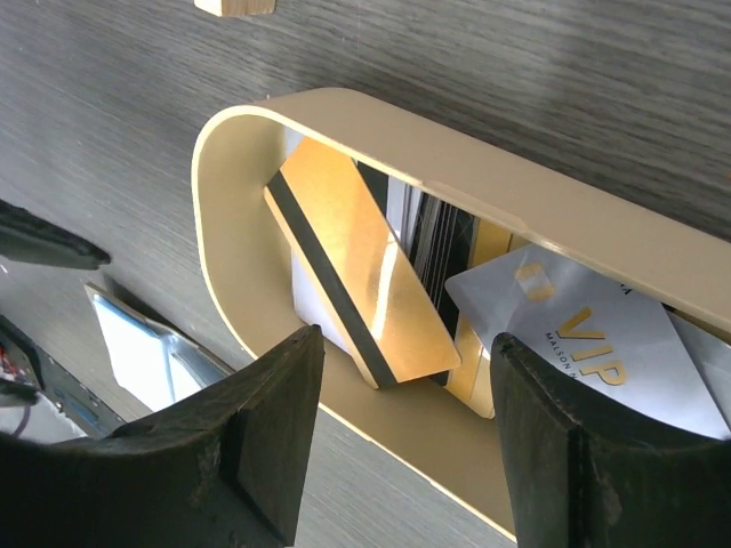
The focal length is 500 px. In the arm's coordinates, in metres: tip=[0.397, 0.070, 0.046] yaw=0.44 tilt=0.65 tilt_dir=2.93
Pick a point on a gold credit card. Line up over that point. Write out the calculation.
Gold credit card: pixel (330, 219)
Going straight down, the gripper lands at: (417, 327)
Offset right in the image ≈ -0.036 m
Offset up in the image ≈ 0.027 m
Image right, in the arm's axes = (cos(yaw), sin(yaw)) = (cos(0.44), sin(0.44)) = (0.905, 0.426)
Image up, in the arm's axes = (-sin(yaw), cos(yaw)) = (-0.426, 0.905)
Move = offset right × image right + offset up × image up = -0.036 × (0.905, 0.426) + 0.027 × (-0.426, 0.905) = (-0.044, 0.009) m
Target = tip + move = (0.397, 0.070) + (-0.044, 0.009) = (0.353, 0.079) m
Distance to move = √((-0.044)² + 0.009²) = 0.045 m
Lined up before moving (within 0.02 m)? 0.045 ≥ 0.02, so no
